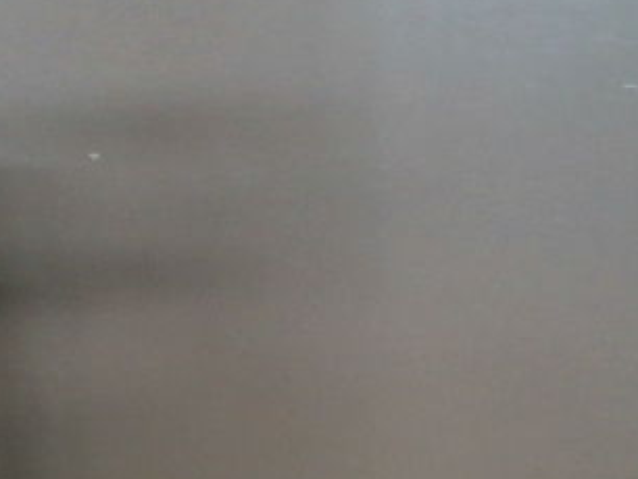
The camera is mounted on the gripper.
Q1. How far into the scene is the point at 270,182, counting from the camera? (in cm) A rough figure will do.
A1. Approximately 53 centimetres.

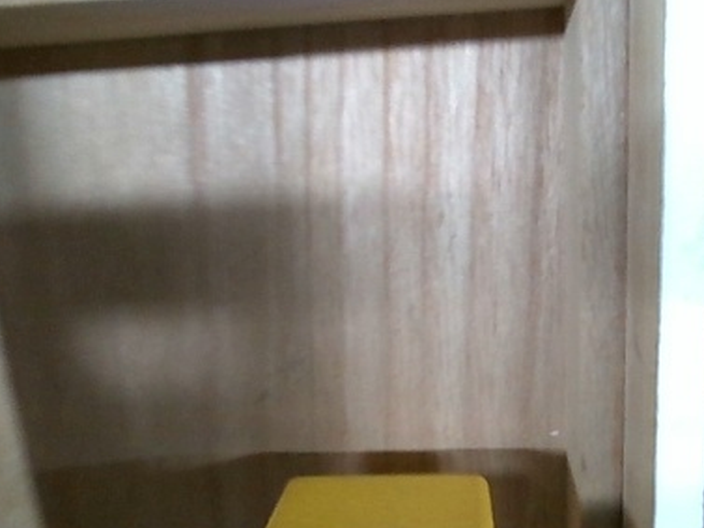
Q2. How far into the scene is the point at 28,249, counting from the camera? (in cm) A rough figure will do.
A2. Approximately 16 centimetres.

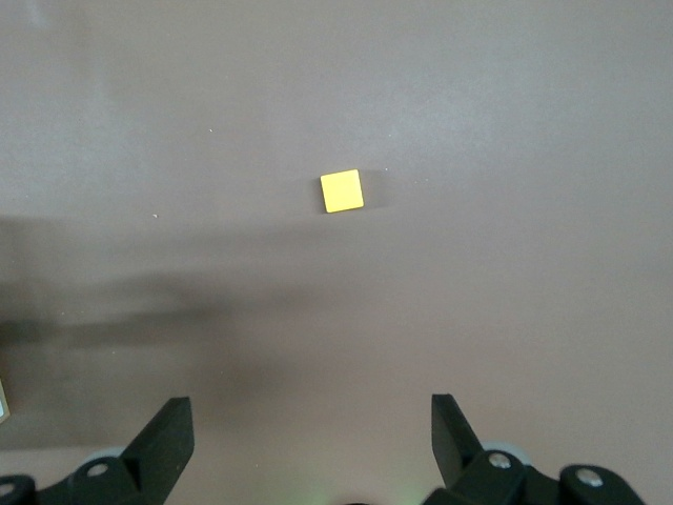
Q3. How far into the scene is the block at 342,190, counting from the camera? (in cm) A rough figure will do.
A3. Approximately 54 centimetres.

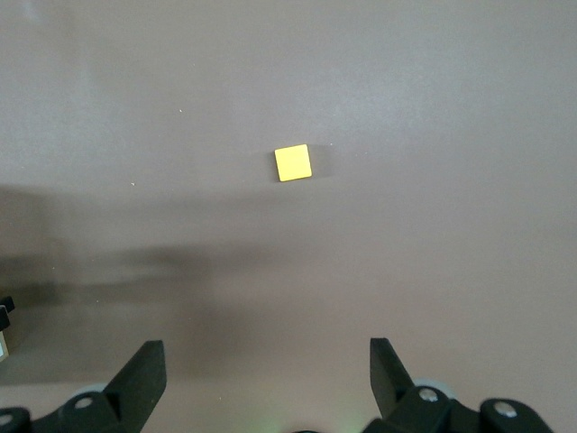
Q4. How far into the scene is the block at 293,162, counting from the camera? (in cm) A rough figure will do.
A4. Approximately 54 centimetres.

